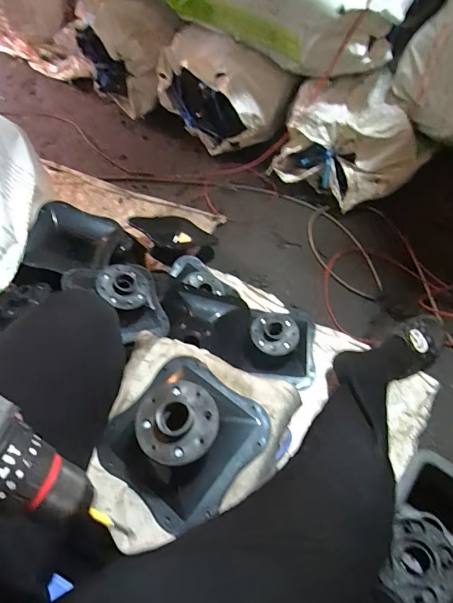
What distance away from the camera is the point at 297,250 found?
1018 millimetres

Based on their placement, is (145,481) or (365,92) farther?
(365,92)

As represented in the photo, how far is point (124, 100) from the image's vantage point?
134.8cm

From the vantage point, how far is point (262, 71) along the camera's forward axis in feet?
3.396

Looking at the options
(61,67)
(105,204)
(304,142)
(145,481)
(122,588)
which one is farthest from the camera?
(61,67)

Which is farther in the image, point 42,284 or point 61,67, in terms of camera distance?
point 61,67

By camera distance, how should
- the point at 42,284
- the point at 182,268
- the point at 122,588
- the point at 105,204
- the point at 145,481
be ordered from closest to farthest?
1. the point at 122,588
2. the point at 145,481
3. the point at 42,284
4. the point at 182,268
5. the point at 105,204

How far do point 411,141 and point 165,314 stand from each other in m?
0.719

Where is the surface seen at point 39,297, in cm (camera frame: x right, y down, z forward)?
(-35.6, -0.8, 73.2)

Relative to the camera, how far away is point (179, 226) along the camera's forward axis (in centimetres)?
103.9

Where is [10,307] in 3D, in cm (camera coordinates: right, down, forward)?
(-39.3, 1.2, 70.2)

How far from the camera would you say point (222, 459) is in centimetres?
49.3

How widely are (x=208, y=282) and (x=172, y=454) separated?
0.450 metres

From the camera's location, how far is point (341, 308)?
3.038 feet

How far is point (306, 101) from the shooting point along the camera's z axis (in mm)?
946

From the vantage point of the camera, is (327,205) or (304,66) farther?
(327,205)

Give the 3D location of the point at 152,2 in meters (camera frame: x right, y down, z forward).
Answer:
(-0.210, -0.851, 1.094)

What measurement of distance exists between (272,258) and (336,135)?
34.0 centimetres

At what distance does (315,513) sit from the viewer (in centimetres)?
39.1

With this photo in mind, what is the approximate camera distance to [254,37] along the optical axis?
957mm

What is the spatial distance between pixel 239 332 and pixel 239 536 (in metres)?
0.446

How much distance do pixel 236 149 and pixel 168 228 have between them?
0.377 metres

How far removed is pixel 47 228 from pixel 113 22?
73.5cm
